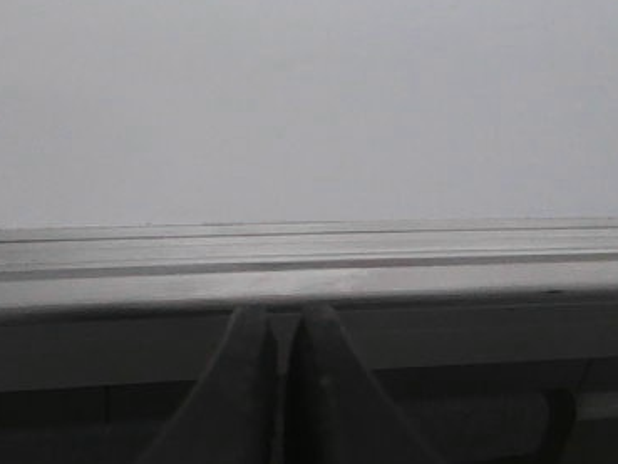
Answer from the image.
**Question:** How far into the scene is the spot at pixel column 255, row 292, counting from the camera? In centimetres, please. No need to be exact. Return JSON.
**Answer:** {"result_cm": 19}

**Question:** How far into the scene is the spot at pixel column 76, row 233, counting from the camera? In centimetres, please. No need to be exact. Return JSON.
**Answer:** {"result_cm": 19}

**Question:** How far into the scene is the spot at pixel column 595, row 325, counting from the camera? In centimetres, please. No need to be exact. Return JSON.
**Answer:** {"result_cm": 22}

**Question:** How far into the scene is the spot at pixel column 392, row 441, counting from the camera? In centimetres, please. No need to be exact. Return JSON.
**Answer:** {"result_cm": 8}

